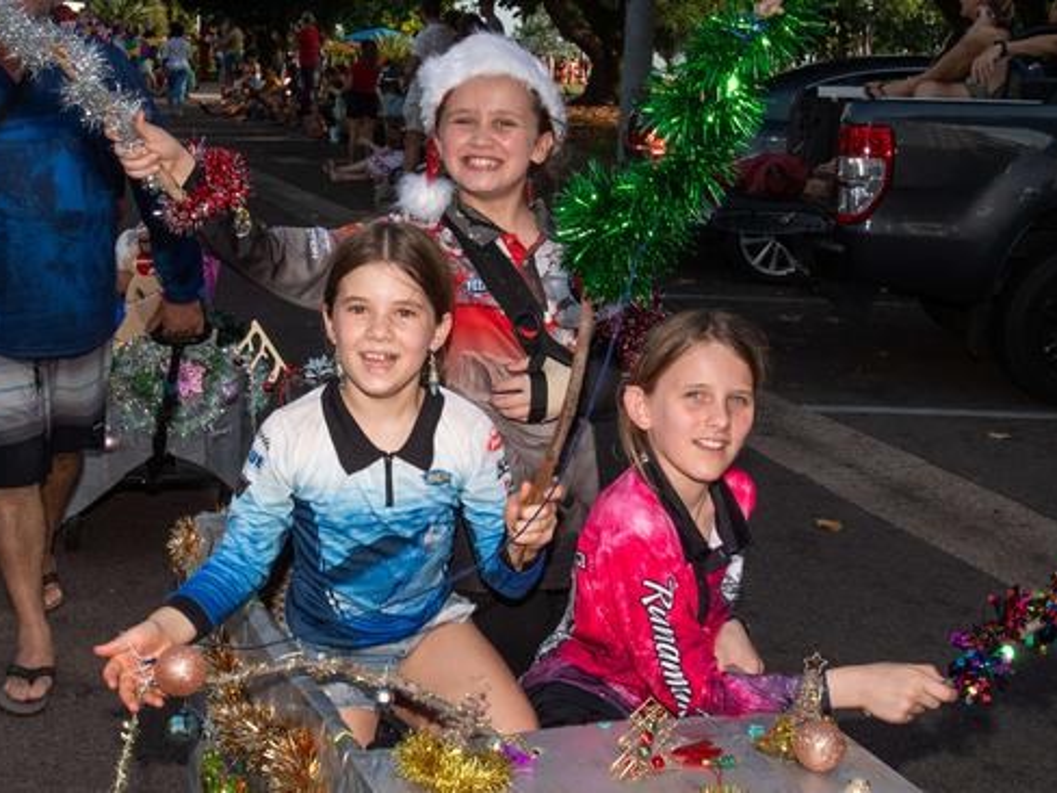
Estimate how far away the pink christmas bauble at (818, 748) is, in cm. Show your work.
Opposite edges: (818, 718), (818, 773)
Physical size ≈ 8.7 cm
Size in the image = 773 − 718 = 55 px
Focal length ≈ 1750 px
Distance = focal length × physical size / size in the image = 1750 × 8.7 / 55 = 276.8 cm
